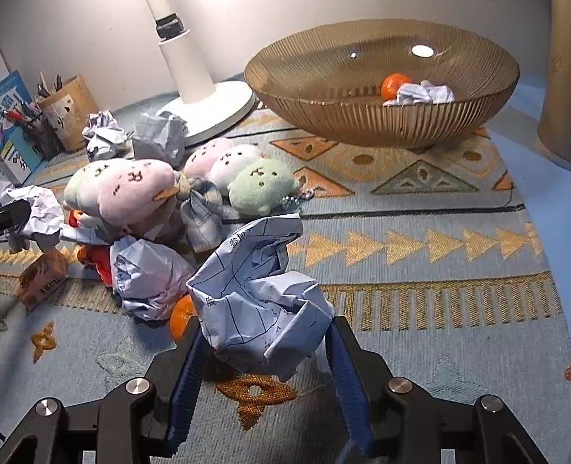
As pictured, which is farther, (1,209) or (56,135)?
(56,135)

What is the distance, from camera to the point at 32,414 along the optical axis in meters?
0.05

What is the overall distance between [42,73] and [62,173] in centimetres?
25.3

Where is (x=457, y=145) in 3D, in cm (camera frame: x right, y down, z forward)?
(15.6, -7.8, 25.1)

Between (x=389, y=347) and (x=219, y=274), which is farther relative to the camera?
(x=389, y=347)

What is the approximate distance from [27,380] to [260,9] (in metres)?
0.51

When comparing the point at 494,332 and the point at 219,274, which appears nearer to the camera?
the point at 219,274

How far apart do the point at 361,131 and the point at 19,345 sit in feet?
1.15

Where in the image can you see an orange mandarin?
(395, 85)

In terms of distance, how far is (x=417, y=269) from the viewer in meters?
0.18

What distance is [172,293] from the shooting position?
190 mm

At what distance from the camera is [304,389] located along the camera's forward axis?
0.494 ft

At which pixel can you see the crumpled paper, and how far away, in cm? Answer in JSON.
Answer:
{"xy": [261, 306], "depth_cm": 11.1}

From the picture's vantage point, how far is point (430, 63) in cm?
32.2

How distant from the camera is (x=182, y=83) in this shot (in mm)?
381

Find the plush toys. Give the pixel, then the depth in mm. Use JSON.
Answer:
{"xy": [245, 176], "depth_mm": 235}

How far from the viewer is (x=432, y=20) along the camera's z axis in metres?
0.33

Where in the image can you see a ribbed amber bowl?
(379,105)

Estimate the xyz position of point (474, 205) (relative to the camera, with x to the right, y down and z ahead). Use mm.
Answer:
(139, -20, 204)

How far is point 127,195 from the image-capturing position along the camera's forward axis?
0.556 feet

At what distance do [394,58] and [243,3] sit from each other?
0.713ft
